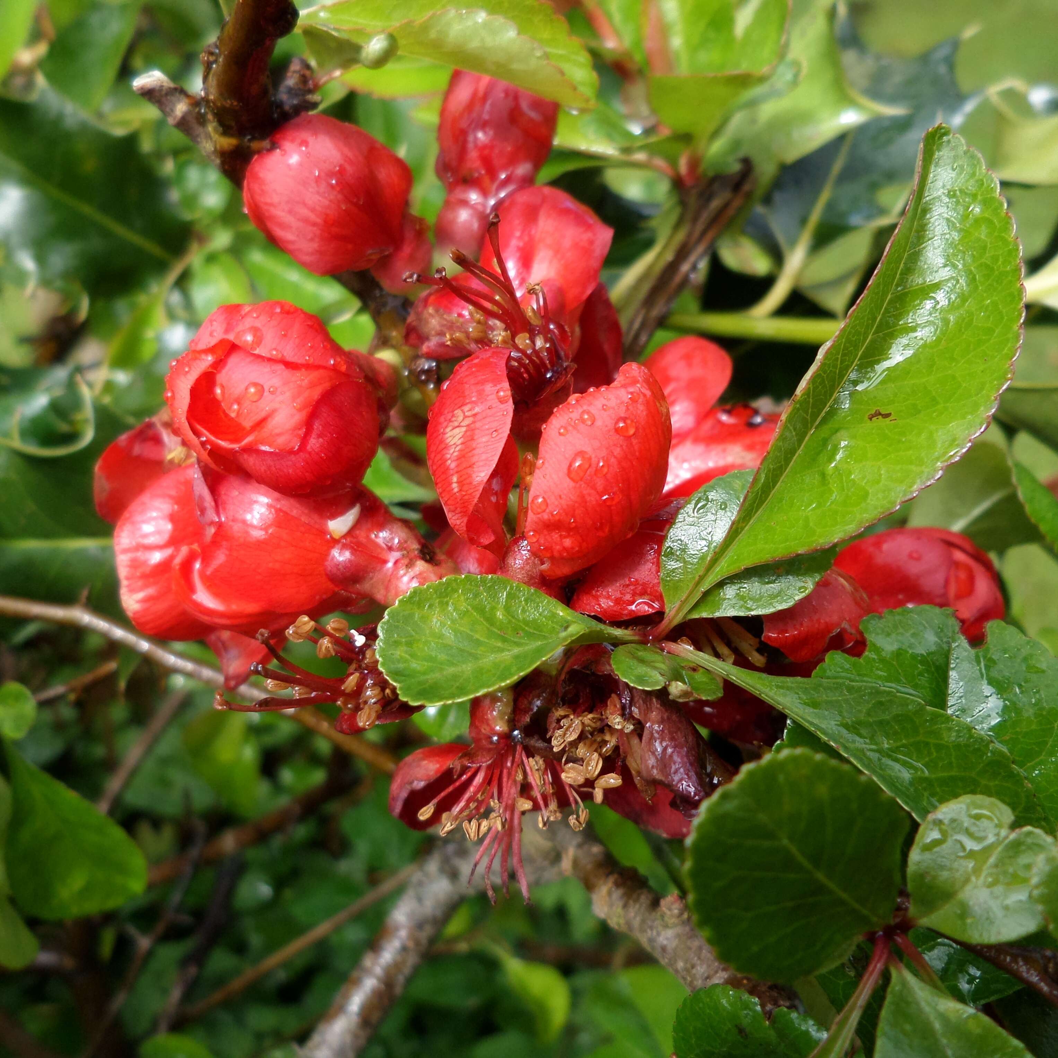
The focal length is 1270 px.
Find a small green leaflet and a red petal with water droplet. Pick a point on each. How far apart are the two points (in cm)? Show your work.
Small green leaflet: pixel (891, 376), depth ≈ 11.2 cm
Red petal with water droplet: pixel (599, 471), depth ≈ 11.8 cm
Difference in the image plane ≈ 2.7 cm
Depth difference = 11.8 - 11.2 = 0.6 cm
Total distance = √(difference in the image plane² + depth difference²) = √(2.7² + 0.6²) = 2.8 cm
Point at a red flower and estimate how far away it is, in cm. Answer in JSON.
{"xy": [277, 398], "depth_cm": 12.5}
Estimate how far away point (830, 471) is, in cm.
11.5
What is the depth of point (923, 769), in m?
0.11
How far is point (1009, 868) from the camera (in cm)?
10.4
